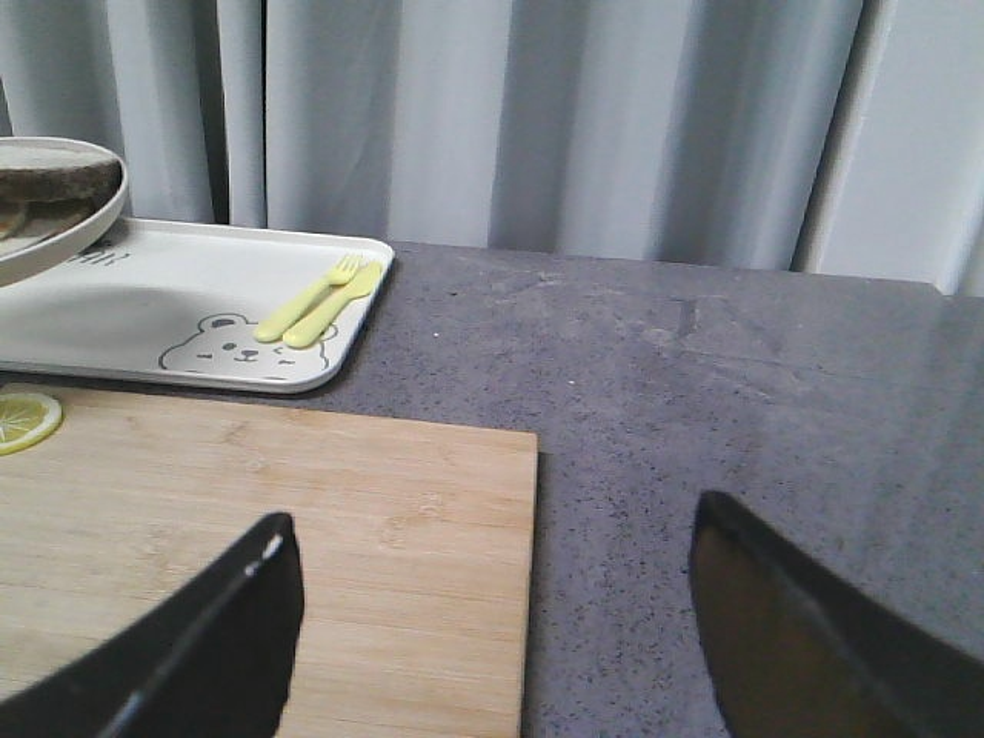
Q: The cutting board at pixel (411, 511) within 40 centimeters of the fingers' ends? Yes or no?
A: yes
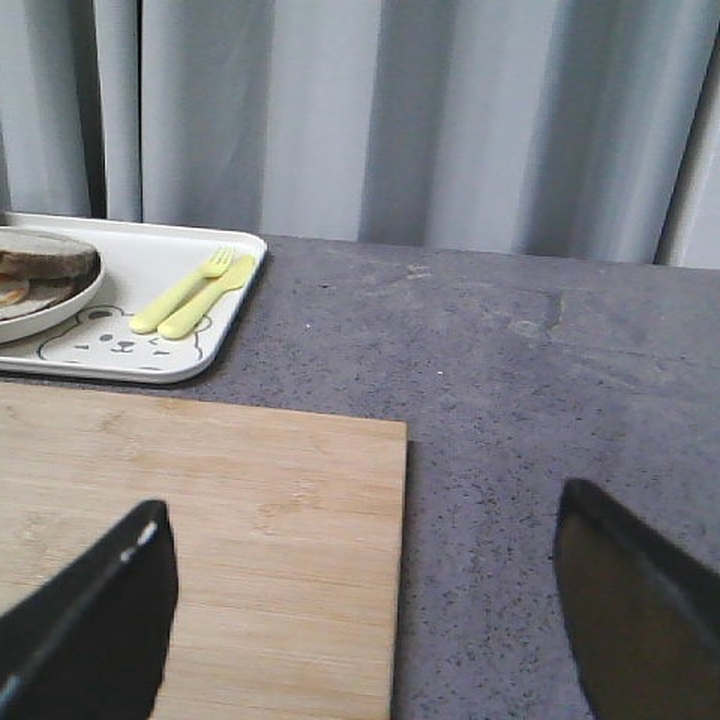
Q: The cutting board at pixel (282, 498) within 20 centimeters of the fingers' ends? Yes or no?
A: no
